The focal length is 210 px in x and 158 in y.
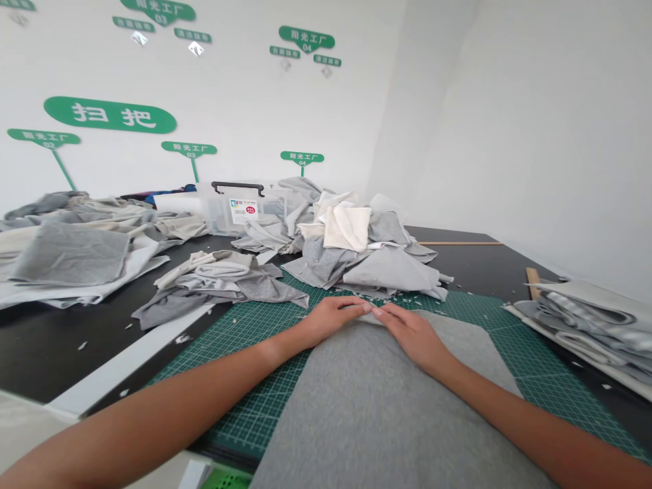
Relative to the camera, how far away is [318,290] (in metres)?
0.52

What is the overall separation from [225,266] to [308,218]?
35.1cm

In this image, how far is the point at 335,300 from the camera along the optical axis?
0.40 m

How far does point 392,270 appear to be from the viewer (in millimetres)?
501

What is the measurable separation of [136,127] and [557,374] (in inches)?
88.07

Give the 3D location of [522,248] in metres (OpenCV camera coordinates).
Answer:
(0.969, 0.026, 1.031)

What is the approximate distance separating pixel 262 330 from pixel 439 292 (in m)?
0.42

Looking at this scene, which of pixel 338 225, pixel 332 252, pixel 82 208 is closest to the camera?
pixel 332 252

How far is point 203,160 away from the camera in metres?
1.49

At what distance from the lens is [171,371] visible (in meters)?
0.31

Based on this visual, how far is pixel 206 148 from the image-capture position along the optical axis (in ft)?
4.73

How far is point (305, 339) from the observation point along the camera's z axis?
31.6 centimetres

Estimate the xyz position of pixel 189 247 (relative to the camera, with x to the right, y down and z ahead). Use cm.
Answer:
(-52.0, 1.5, 79.2)

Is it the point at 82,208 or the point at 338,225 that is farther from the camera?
the point at 82,208

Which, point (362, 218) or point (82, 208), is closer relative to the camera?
point (362, 218)

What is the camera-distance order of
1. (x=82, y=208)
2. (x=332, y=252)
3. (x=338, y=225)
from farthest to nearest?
(x=82, y=208) > (x=338, y=225) > (x=332, y=252)

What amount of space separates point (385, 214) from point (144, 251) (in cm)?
73.1

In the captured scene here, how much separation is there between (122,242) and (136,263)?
0.09 metres

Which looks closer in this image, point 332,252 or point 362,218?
point 332,252

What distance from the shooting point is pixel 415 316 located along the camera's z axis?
35.0cm

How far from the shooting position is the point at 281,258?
73.8 centimetres

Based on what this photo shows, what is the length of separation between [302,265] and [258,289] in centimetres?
17.3

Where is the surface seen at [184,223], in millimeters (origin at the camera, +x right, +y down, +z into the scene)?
(-581, -117, 854)
